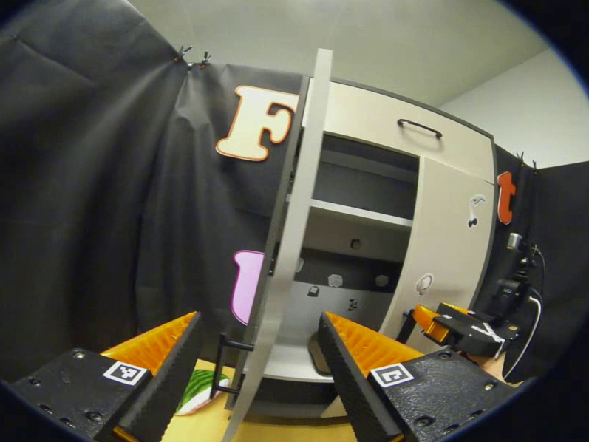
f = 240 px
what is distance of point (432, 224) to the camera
41.3 centimetres or so.
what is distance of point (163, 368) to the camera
7.0 centimetres or so.
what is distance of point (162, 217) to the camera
62.6 centimetres or so.
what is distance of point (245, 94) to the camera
70.0 centimetres or so.
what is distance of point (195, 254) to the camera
67.8 centimetres or so.
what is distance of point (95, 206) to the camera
40.5 centimetres or so.
